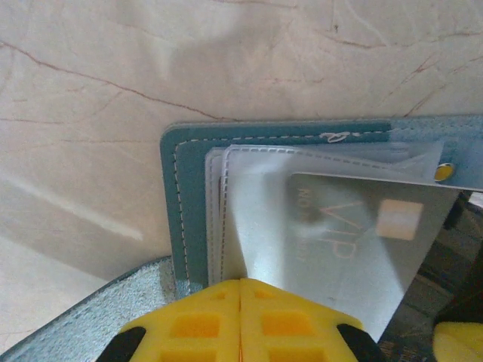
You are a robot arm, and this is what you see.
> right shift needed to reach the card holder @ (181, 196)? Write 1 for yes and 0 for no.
0
